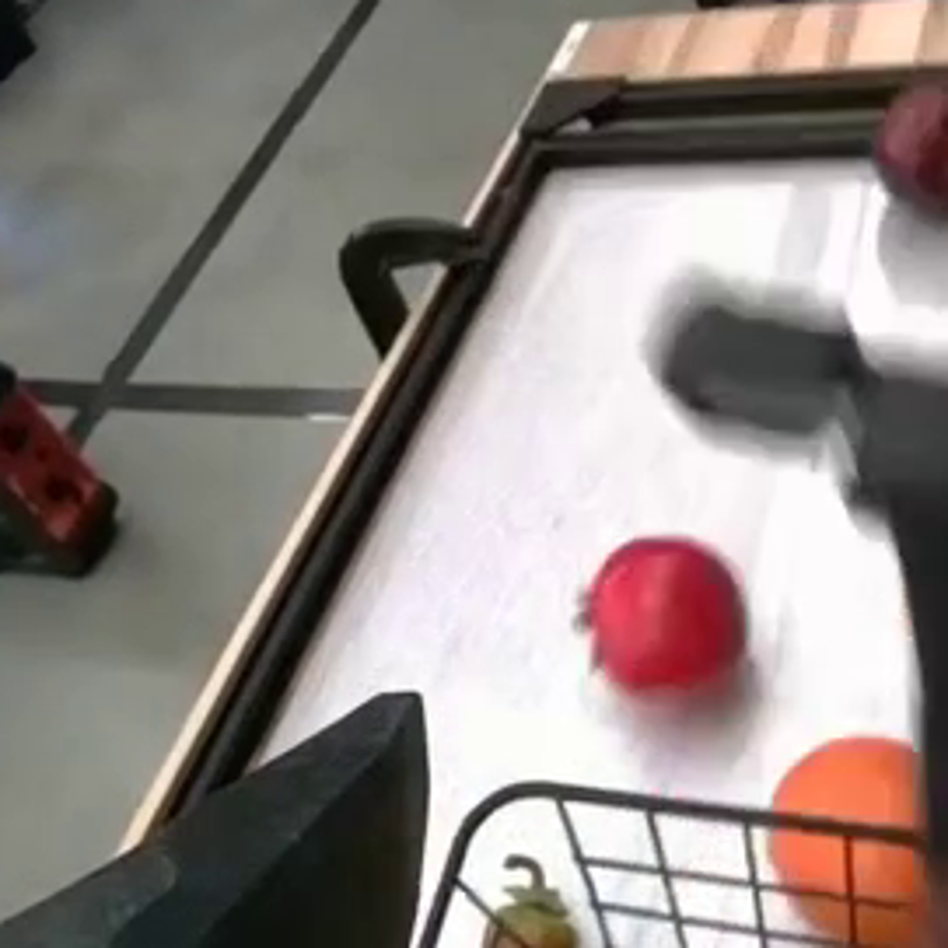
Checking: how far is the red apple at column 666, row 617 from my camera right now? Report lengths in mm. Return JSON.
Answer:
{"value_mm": 460}
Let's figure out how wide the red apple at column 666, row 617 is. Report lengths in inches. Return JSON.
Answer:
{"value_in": 2.6}
